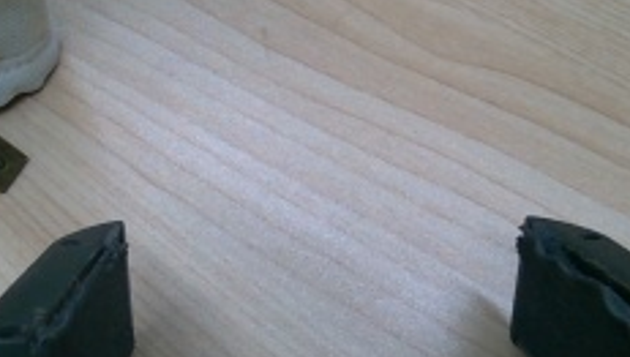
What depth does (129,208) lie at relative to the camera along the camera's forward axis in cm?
11.7

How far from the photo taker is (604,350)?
0.072 metres

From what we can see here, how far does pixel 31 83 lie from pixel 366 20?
0.265 feet

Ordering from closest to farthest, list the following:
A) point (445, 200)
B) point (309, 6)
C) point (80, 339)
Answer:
point (80, 339)
point (445, 200)
point (309, 6)

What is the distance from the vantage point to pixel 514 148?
0.431 feet

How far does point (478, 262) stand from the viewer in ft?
0.379

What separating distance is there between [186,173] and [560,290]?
75 millimetres

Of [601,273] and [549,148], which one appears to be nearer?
[601,273]

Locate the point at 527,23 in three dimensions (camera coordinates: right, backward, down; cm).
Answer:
(5.2, -15.3, -3.8)

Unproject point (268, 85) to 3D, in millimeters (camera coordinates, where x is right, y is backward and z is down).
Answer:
(-11, -137, -21)

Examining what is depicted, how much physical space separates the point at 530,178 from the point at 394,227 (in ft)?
0.105

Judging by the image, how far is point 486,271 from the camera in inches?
4.52

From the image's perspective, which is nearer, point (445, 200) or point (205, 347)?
point (205, 347)

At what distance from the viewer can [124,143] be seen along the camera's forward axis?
126mm

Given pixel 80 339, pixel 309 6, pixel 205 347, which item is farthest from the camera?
pixel 309 6

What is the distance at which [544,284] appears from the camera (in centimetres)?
8.4

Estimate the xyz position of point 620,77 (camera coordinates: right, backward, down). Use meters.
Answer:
(0.071, -0.145, -0.023)

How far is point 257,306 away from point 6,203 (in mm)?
56

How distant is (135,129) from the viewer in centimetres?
12.8

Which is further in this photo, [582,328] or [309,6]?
[309,6]

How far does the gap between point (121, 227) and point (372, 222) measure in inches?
2.04

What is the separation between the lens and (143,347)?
0.334 feet

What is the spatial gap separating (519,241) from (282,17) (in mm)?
86
